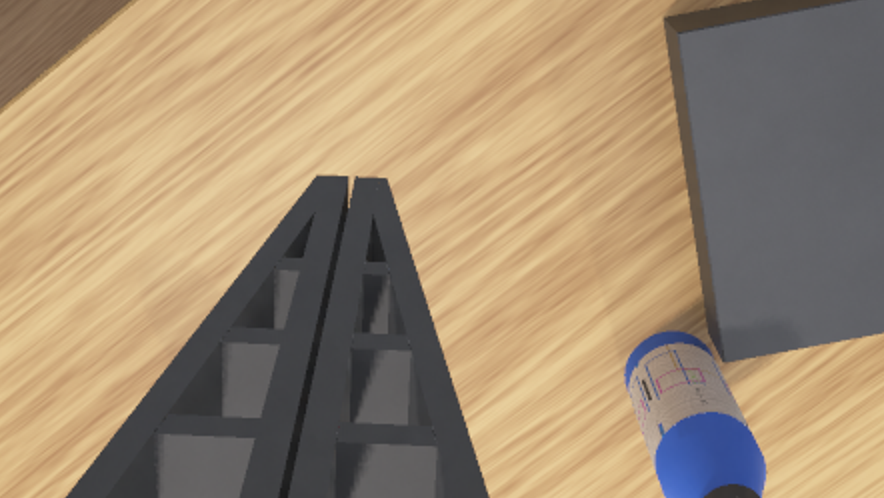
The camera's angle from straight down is 21 deg.
